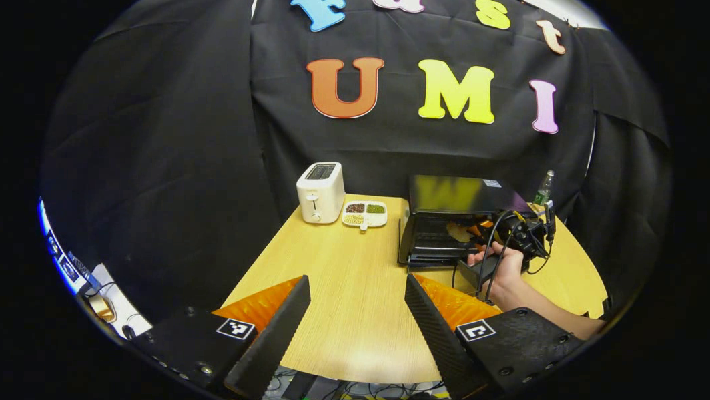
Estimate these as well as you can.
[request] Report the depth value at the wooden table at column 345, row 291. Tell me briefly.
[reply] Its depth is about 442 millimetres.
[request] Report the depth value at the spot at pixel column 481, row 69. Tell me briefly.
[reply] Its depth is about 581 millimetres.
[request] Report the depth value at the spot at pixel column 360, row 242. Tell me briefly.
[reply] Its depth is about 594 millimetres.
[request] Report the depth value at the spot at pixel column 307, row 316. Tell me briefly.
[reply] Its depth is about 375 millimetres.
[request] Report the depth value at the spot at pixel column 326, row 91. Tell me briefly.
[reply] Its depth is about 733 millimetres.
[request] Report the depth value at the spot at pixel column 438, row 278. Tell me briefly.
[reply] Its depth is about 454 millimetres.
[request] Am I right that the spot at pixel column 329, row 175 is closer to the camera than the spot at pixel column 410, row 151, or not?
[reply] Yep
